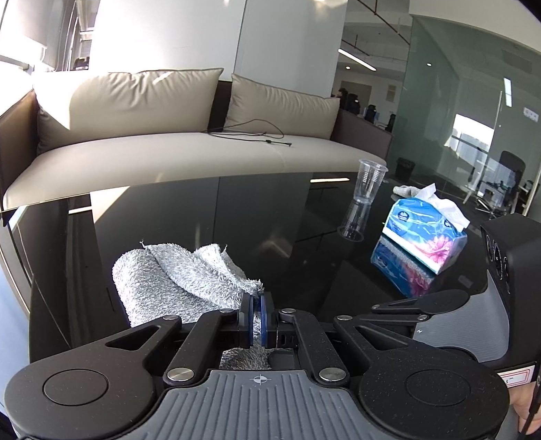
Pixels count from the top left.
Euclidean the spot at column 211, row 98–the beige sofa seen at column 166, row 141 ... 492 mm
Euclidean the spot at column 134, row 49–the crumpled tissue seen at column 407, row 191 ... 1569 mm
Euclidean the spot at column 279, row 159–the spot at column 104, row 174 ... 687 mm
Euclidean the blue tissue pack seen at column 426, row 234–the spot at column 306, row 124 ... 1571 mm
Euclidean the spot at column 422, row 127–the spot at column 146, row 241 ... 3722 mm
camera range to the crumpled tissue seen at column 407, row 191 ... 707 mm
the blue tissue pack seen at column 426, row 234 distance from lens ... 383 mm
